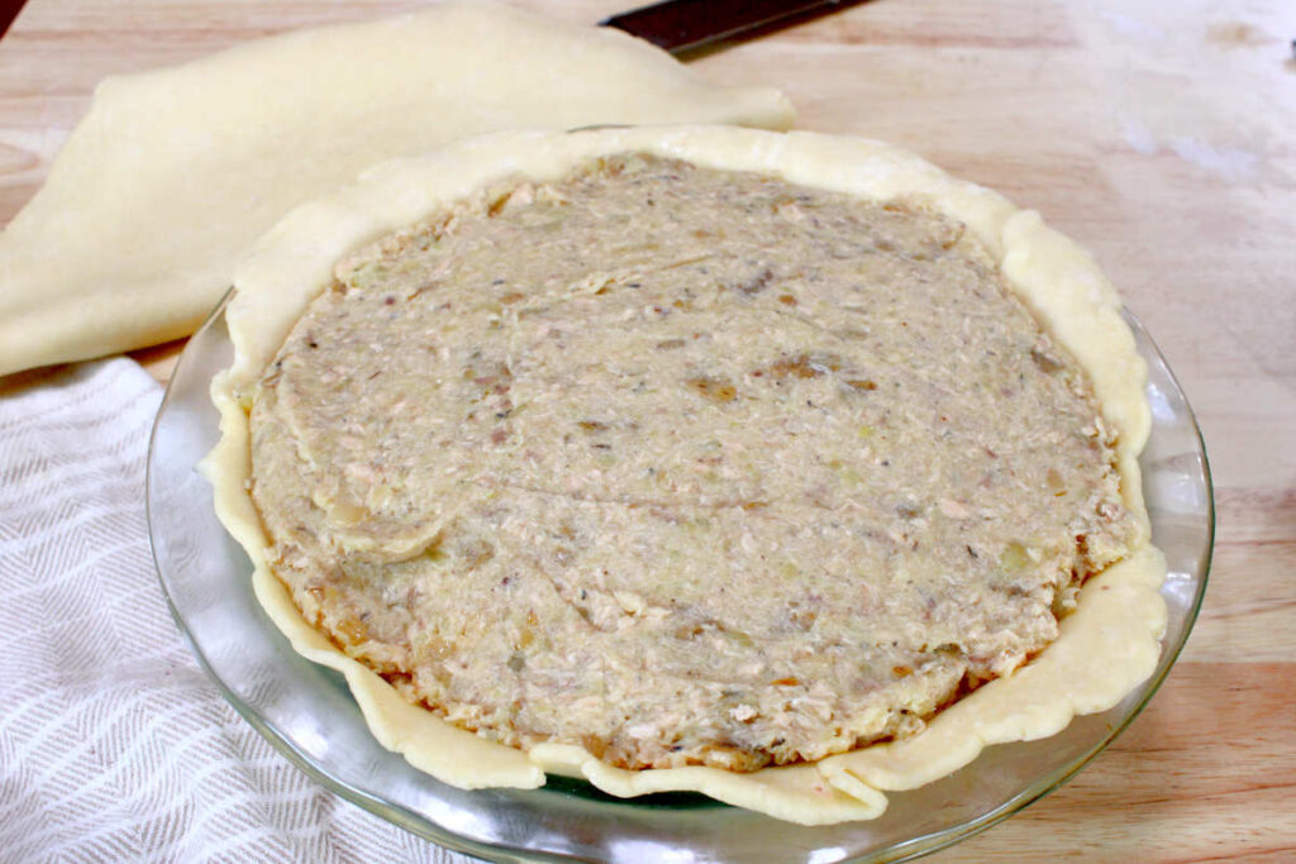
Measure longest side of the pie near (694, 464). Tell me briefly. I'd put the pie near (694, 464) at 23.5 centimetres.
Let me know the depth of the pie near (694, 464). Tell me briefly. That's 42.2 centimetres.
